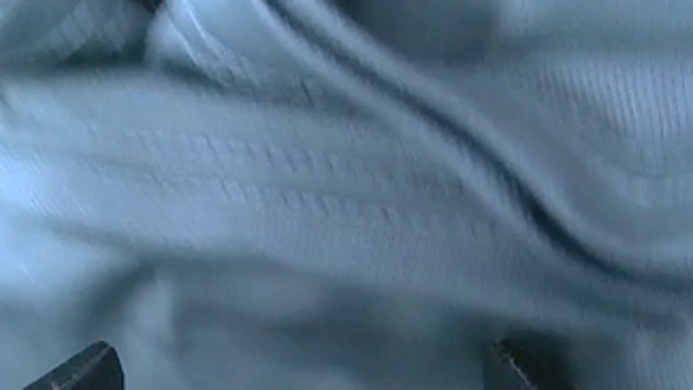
Q: Is the grey fabric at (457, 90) left or right of the robot hand?
A: Going by the photo, right.
